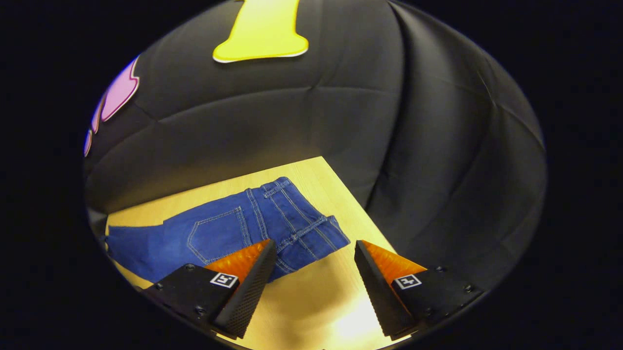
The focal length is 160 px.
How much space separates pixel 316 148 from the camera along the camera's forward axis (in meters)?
0.42

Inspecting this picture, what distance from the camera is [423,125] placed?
15.21 inches

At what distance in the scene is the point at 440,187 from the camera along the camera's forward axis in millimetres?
390

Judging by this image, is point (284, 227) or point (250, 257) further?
point (284, 227)

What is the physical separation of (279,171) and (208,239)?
24.9 centimetres

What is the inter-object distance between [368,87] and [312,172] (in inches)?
12.18

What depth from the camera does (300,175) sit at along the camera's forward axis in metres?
0.38

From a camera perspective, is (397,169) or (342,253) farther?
(397,169)

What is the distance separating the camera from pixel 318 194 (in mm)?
324

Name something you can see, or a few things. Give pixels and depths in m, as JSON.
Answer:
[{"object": "jeans", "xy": [229, 234], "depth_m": 0.211}, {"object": "waist", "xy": [307, 228], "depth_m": 0.223}, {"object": "wooden table", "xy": [312, 297], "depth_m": 0.156}]

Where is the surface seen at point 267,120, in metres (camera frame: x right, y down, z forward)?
(-0.097, -0.135, 0.315)

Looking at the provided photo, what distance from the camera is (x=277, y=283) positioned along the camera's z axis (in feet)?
0.57

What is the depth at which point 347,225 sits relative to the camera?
0.863 feet

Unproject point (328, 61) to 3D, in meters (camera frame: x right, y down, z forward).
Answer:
(0.038, -0.296, 0.268)

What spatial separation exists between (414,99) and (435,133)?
5.69 inches

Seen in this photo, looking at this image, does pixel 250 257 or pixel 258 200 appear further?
pixel 258 200

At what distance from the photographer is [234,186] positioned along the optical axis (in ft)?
1.13

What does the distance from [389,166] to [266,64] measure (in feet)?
1.82
